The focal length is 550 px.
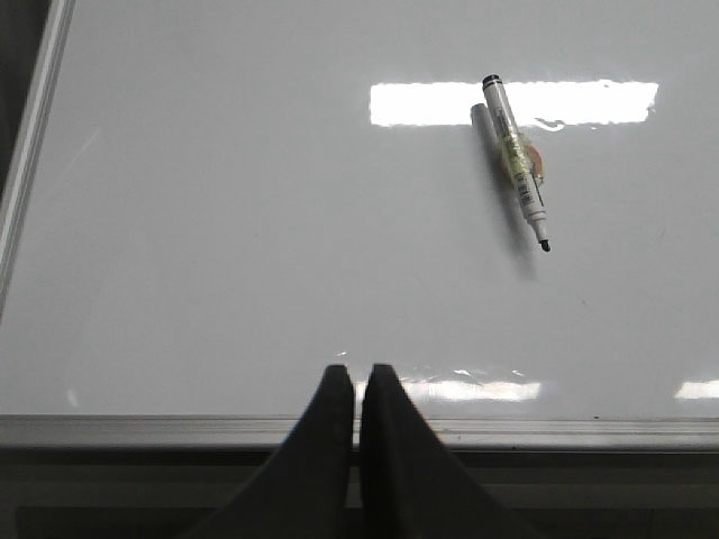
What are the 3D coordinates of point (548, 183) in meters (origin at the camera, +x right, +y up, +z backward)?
(0.138, 0.046, -0.408)

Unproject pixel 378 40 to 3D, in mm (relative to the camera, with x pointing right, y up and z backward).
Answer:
(14, 165, -445)

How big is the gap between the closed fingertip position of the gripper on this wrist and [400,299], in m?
0.257

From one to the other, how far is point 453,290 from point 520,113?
0.504ft

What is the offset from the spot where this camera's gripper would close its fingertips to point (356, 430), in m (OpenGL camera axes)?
(-0.001, -0.044, -0.115)

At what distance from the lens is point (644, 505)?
39.7 centimetres

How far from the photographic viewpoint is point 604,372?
1.198 feet

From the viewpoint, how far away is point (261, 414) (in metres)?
0.343

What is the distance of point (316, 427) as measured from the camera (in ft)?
0.284

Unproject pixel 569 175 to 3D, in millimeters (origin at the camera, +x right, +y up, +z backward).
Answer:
(154, 52, -411)

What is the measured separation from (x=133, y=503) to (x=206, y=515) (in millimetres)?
48

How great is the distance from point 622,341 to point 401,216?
17.0 cm

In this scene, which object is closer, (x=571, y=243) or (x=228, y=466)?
(x=228, y=466)

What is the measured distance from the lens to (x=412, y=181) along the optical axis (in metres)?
0.401

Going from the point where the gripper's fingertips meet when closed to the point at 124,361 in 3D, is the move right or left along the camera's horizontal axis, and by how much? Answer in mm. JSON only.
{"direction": "left", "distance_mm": 146}

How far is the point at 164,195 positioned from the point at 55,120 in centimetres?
10.0

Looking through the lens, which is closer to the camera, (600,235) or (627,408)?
(627,408)

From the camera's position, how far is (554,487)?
372 mm

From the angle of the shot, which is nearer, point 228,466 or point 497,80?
point 228,466

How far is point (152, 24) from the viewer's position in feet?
1.432

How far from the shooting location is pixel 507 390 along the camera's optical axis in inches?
14.07

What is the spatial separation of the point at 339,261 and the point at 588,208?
0.605 feet

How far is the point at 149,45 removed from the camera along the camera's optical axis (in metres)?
0.429

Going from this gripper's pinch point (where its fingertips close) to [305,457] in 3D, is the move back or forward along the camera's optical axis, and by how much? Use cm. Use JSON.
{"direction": "back", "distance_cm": 3.8}

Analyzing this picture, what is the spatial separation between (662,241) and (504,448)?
18.7cm
